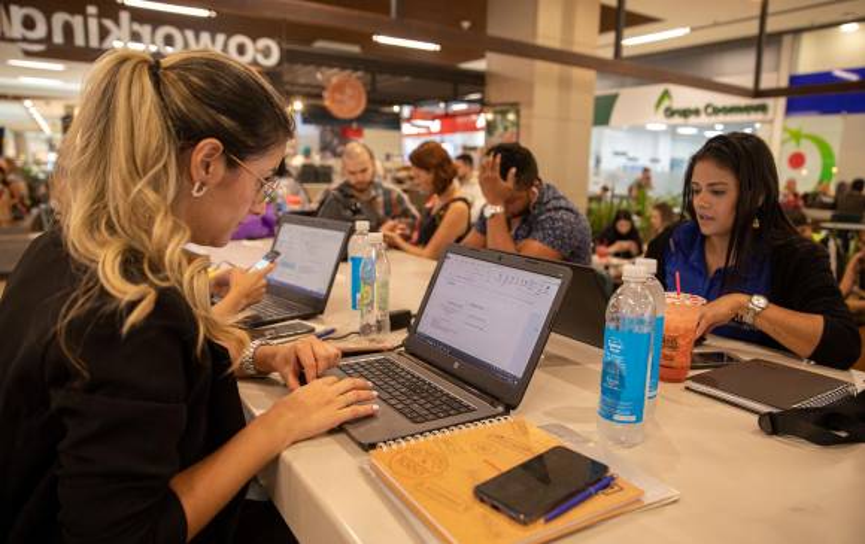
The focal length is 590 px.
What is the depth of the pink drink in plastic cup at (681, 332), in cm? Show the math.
Opposite edges: (685, 294), (675, 382)
True span across the line of sight ≈ 19.1 cm
Span in the image = √((685 − 675)² + (382 − 294)²) = 89 px
Distance from the camera = focal length × true span ÷ span in the image = 590 × 19.1 ÷ 89 = 126.6 cm
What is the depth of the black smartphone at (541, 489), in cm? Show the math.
Opposite edges: (497, 511), (597, 460)
True span across the line of sight ≈ 14.7 cm
Span in the image = √((597 − 497)² + (511 − 460)²) = 112 px
Distance from the camera = focal length × true span ÷ span in the image = 590 × 14.7 ÷ 112 = 77.4 cm
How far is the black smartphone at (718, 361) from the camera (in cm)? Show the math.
Opposite edges: (691, 361), (740, 358)
True span across the line of sight ≈ 12.2 cm
Span in the image = √((740 − 691)² + (361 − 358)²) = 49 px
Distance from the camera = focal length × true span ÷ span in the image = 590 × 12.2 ÷ 49 = 146.9 cm
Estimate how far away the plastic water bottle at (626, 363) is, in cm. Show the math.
Opposite edges: (635, 262), (620, 445)
True span across the line of sight ≈ 29.6 cm
Span in the image = √((635 − 620)² + (445 − 262)²) = 184 px
Distance from the camera = focal length × true span ÷ span in the image = 590 × 29.6 ÷ 184 = 94.9 cm
